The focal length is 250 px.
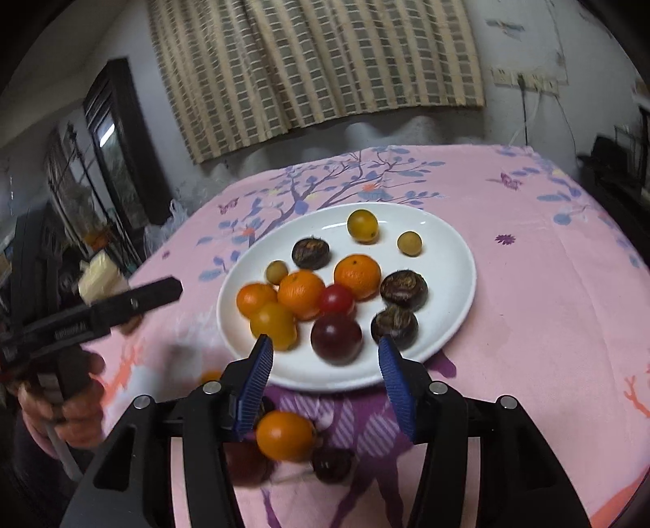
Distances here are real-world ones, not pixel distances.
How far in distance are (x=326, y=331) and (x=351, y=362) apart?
1.40 inches

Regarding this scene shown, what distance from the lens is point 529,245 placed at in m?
0.215

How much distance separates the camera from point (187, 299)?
1.064 feet

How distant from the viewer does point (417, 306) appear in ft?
0.684

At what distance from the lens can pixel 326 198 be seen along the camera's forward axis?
43.3cm

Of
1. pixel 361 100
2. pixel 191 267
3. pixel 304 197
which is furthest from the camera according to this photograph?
pixel 361 100

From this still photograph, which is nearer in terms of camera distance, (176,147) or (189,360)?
(189,360)

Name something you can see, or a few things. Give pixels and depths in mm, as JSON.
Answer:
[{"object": "loose orange fruit", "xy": [284, 435], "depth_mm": 129}]

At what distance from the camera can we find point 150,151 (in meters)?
1.154

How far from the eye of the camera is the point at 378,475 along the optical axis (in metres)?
0.119

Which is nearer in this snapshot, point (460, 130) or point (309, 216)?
point (309, 216)

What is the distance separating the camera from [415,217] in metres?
0.279

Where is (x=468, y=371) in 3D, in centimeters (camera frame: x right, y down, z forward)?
(10.4, 6.9, 15.3)

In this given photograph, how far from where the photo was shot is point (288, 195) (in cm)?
49.1

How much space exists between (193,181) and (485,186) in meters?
1.525

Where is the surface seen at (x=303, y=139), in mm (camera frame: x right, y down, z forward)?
(-104, -622, 1006)

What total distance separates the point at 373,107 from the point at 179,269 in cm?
85.0

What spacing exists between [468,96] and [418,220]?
0.768m
